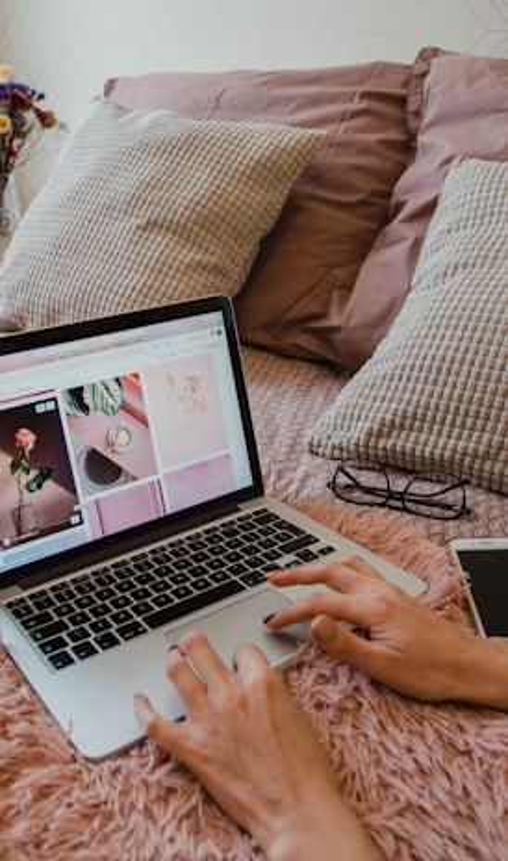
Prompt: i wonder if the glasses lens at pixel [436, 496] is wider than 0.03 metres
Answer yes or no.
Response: yes

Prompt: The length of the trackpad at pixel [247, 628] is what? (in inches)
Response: 4.4 inches

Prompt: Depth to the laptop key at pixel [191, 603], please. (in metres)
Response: 1.014 metres

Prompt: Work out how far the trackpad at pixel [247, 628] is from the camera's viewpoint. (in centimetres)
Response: 98.9 centimetres

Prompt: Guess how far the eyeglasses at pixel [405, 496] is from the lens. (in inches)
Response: 47.3 inches

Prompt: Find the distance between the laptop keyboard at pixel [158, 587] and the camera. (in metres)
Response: 1.037 metres

